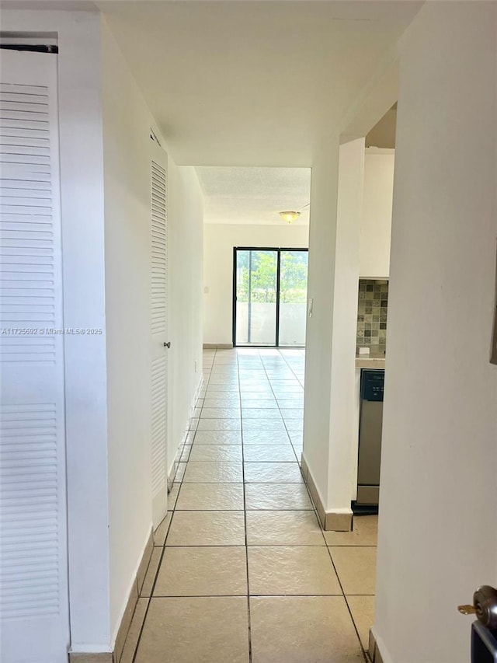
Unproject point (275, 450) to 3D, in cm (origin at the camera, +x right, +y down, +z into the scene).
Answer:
(22, 98, 349)

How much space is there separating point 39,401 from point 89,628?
78 cm

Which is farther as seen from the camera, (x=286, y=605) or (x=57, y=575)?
(x=286, y=605)

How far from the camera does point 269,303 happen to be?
866cm

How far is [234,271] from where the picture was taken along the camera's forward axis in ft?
27.8

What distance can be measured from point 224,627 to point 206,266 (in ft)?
23.6

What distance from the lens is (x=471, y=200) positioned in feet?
3.00

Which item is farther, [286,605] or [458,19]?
[286,605]

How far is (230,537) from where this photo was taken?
7.48 ft

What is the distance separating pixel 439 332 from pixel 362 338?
170cm

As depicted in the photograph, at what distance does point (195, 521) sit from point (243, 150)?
2.20 metres

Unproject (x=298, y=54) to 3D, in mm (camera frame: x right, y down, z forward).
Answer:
(171, -944, 1445)

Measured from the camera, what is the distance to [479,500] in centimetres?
87

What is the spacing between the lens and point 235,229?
837 cm

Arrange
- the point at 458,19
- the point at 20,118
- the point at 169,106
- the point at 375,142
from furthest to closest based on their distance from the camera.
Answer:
the point at 375,142, the point at 169,106, the point at 20,118, the point at 458,19

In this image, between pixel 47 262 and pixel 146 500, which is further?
pixel 146 500

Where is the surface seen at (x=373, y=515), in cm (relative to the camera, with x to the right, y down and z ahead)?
(75, 111, 255)

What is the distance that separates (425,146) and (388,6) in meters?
0.40

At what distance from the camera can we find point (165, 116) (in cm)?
206

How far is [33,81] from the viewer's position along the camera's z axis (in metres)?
1.26

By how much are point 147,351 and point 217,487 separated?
129 centimetres

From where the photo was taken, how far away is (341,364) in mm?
2293

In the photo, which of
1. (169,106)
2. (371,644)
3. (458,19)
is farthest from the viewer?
(169,106)
